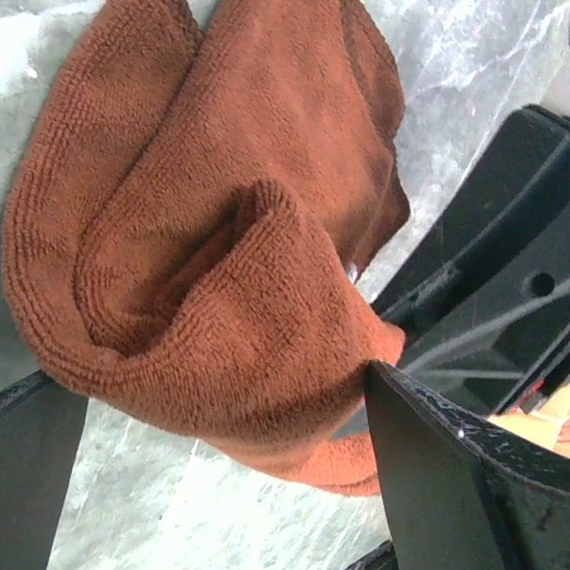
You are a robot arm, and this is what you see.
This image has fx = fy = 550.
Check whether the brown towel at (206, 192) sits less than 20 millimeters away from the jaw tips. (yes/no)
No
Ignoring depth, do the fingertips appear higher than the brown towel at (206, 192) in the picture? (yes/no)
No
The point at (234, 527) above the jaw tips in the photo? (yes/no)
No
